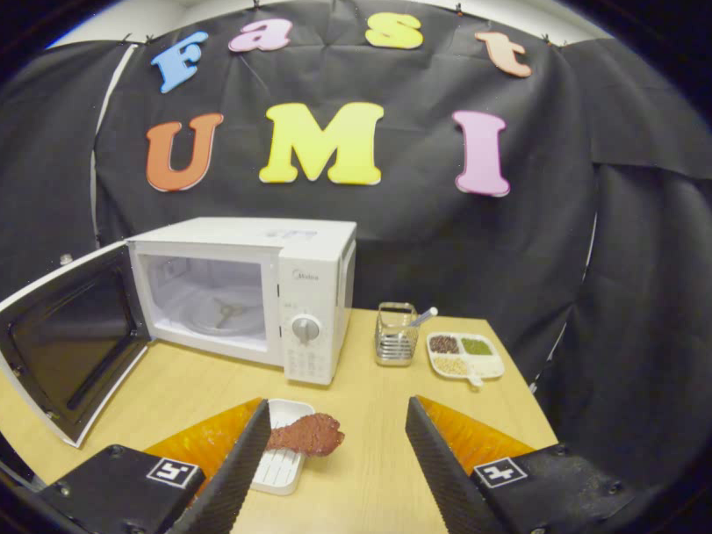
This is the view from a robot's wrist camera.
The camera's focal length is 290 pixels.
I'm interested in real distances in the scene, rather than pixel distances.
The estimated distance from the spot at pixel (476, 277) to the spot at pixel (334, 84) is 0.788 metres.
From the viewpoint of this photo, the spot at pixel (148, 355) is 0.422 metres away.
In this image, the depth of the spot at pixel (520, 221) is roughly 0.730 metres.
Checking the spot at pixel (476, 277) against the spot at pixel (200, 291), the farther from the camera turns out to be the spot at pixel (476, 277).
